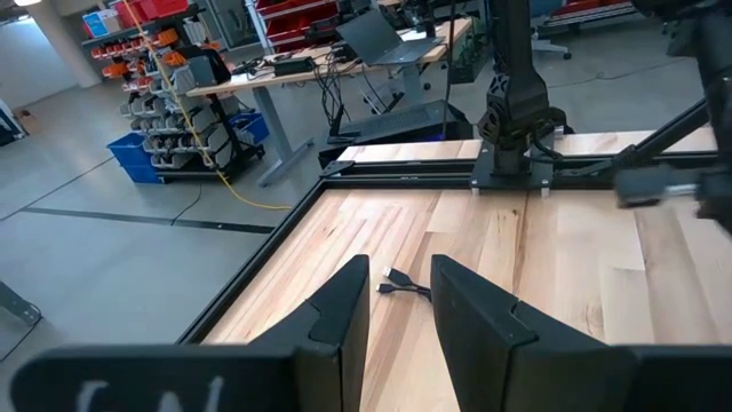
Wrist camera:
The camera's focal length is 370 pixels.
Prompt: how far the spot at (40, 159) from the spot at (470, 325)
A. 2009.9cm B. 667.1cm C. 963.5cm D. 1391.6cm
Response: B

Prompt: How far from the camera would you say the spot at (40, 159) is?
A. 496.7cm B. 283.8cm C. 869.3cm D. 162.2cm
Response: A

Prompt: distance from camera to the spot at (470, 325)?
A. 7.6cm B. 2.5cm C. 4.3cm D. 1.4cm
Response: A

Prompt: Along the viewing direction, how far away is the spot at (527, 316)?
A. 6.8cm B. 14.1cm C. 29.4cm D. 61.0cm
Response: A

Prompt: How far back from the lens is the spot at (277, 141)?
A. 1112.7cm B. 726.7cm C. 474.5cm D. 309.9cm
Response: D

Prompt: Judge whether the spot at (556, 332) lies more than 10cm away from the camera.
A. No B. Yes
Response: A

